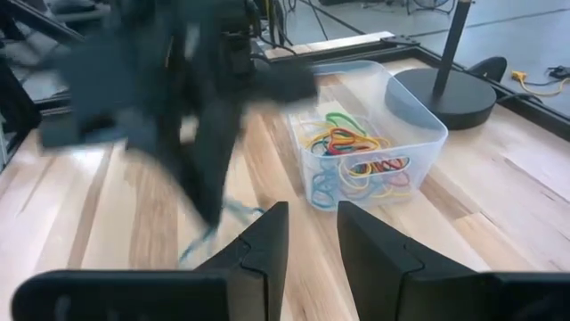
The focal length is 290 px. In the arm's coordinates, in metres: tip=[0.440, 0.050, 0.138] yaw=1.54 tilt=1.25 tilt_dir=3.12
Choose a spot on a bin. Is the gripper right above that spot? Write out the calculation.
Bin: pixel (419, 125)
Spot straight below the gripper: below the picture
Offset right in the picture ≈ 0.147 m
Offset up in the picture ≈ 0.230 m
Picture right, in the arm's axes = (cos(yaw), sin(yaw)) = (cos(1.54), sin(1.54)) = (0.031, 1.000)
Picture up, in the arm's axes = (-sin(yaw), cos(yaw)) = (-1.000, 0.031)
Move = offset right × picture right + offset up × picture up = 0.147 × (0.031, 1.000) + 0.230 × (-1.000, 0.031) = (-0.225, 0.154) m
Target = tip + move = (0.440, 0.050) + (-0.225, 0.154) = (0.215, 0.204) m
Length of the move = √((-0.225)² + 0.154²) = 0.273 m
Lined up (within 0.02 m)? 0.273 ≥ 0.02, so no
